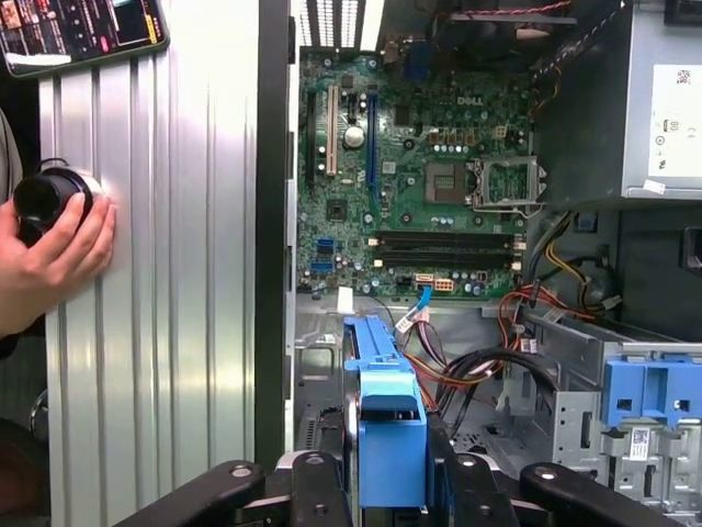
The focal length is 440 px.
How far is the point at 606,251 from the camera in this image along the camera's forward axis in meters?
0.466

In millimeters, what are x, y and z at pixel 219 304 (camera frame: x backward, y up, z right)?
(-466, -38, -141)

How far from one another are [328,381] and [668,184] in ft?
1.161

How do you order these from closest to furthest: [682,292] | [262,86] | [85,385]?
[262,86] < [682,292] < [85,385]

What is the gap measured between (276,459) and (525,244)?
308 millimetres

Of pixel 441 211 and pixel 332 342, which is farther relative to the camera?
pixel 441 211

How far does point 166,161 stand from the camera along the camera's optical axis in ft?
1.495

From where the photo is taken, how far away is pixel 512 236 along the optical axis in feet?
1.453

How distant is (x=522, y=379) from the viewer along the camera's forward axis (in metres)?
0.419

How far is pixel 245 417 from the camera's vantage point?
473 millimetres

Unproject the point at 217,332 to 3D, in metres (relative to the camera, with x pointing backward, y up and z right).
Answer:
(-0.467, -0.068, -0.144)

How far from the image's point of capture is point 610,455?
31.6cm

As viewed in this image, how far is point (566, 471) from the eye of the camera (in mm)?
106

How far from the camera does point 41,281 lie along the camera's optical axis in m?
0.404

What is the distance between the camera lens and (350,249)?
1.469 ft

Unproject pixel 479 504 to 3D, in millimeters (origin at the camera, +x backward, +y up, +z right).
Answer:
(-90, -49, 27)

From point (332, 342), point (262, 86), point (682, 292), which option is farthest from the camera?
point (682, 292)

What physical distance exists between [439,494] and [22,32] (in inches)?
22.36

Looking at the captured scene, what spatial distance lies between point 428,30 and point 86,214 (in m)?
0.368

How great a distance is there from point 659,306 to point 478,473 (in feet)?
1.261

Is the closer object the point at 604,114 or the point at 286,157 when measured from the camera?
the point at 286,157

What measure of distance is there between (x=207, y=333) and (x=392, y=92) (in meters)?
0.317

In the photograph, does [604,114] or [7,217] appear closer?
[604,114]
